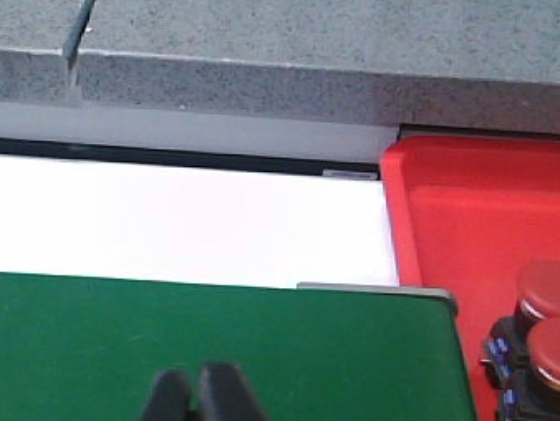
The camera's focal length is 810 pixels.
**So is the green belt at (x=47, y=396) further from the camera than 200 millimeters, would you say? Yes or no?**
yes

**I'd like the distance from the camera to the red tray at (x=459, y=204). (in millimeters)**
Around 574 millimeters.

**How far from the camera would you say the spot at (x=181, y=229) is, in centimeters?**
The camera is 53.3 centimeters from the spot at (x=181, y=229).

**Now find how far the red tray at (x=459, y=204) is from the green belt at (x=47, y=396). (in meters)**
Somewhere around 0.328 meters.

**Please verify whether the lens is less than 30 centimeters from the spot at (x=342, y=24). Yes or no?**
no

